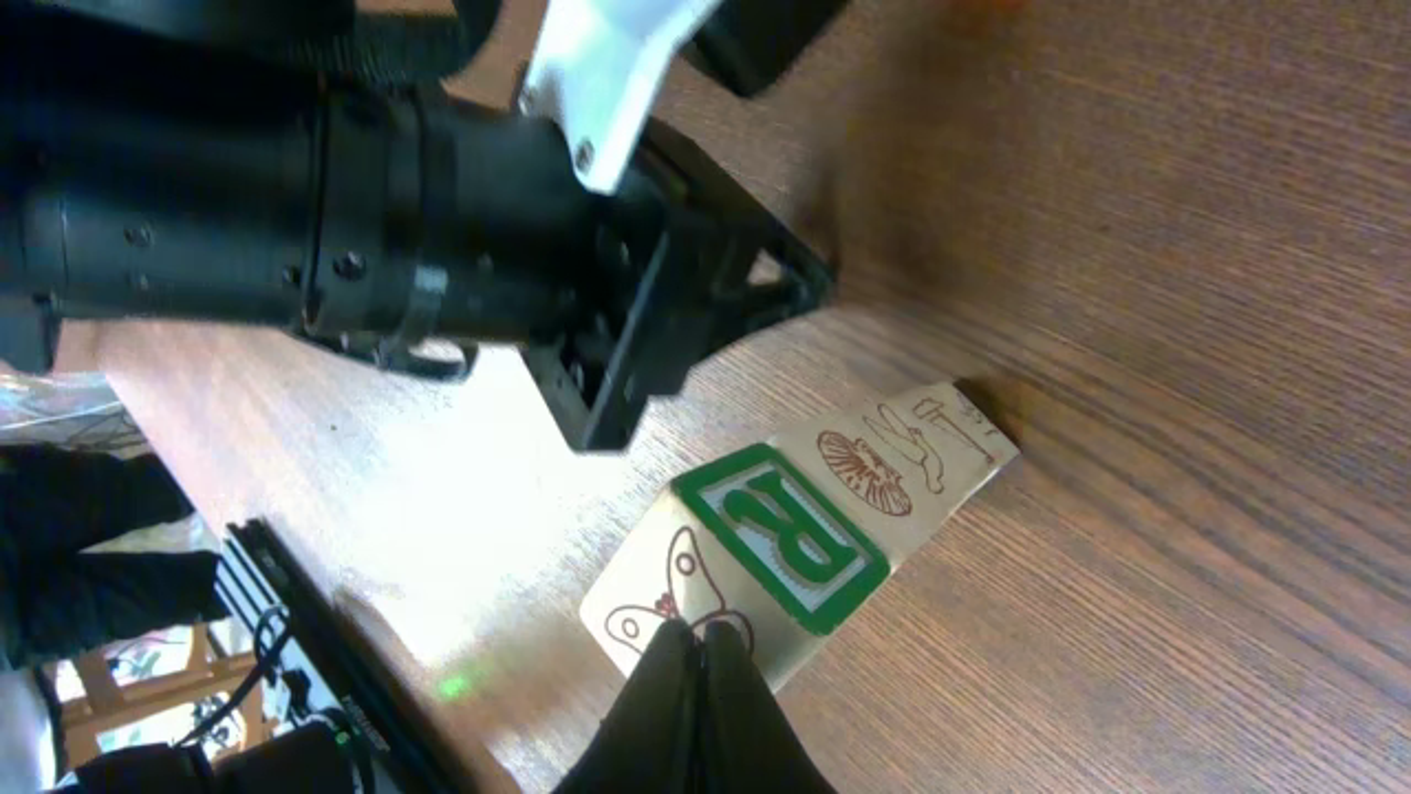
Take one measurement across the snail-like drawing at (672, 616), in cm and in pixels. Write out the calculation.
Actual size ≈ 1.7 cm
Endpoints: (627, 645), (717, 589)
Size in pixels = √((717 - 627)² + (645 - 589)²) = 106 px
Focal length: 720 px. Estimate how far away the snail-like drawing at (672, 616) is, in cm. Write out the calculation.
Depth = focal length × actual size / size in pixels = 720 × 1.7 / 106 = 11.5 cm
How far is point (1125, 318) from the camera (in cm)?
19.6
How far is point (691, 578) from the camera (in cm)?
11.1
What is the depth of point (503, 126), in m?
0.160
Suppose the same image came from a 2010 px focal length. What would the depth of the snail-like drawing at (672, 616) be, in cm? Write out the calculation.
Depth = focal length × actual size / size in pixels = 2010 × 1.7 / 106 = 32.2 cm
